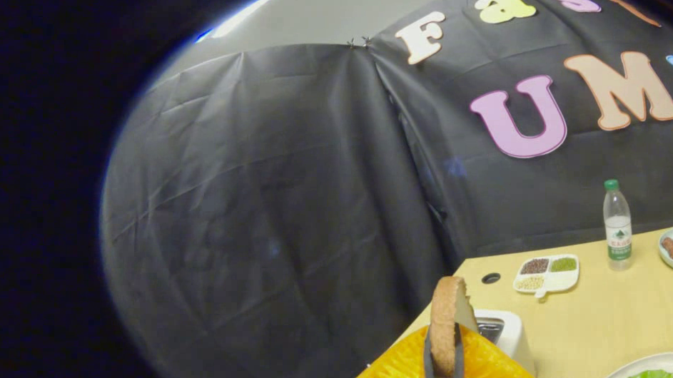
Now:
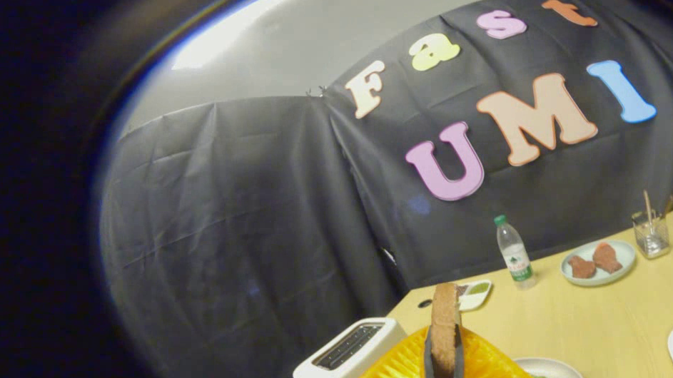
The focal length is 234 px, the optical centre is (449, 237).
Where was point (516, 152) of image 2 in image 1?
[606, 116]
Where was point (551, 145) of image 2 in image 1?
[641, 117]
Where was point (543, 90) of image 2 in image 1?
[631, 64]
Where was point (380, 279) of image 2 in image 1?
[430, 245]
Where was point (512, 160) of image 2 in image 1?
[602, 123]
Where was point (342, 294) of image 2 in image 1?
[384, 261]
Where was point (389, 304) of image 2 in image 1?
[437, 275]
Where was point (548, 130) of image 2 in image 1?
[639, 101]
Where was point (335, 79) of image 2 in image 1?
[381, 30]
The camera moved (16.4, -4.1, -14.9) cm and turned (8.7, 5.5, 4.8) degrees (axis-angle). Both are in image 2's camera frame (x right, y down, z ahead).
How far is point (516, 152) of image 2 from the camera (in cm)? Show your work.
Match in image 1: (606, 116)
Lens distortion: too large to triangulate
Estimated depth ~ 78.5 cm
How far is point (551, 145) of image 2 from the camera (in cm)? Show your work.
Match in image 1: (641, 117)
Lens distortion: too large to triangulate
Estimated depth ~ 72.3 cm
